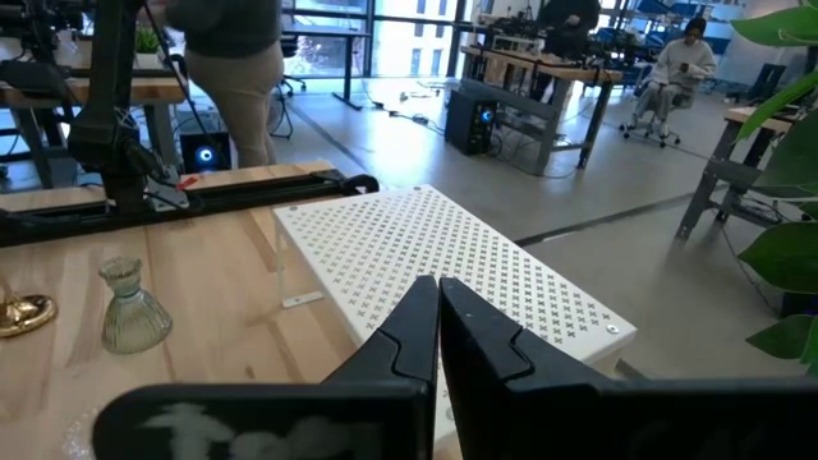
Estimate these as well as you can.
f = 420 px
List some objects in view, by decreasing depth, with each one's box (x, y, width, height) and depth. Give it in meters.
office chair: [619, 82, 75, 66]; 4.513 m
black desk: [282, 24, 89, 86]; 4.240 m
black computer tower: [445, 89, 52, 67]; 3.519 m
wooden workbench: [460, 46, 162, 38]; 3.267 m
wooden workbench: [676, 107, 116, 133]; 2.356 m
black computer tower: [176, 110, 55, 64]; 2.162 m
wooden workbench: [0, 161, 355, 299]; 0.574 m
clear glass object: [98, 257, 75, 97]; 0.448 m
white perforated metal shelf: [274, 185, 361, 257]; 0.417 m

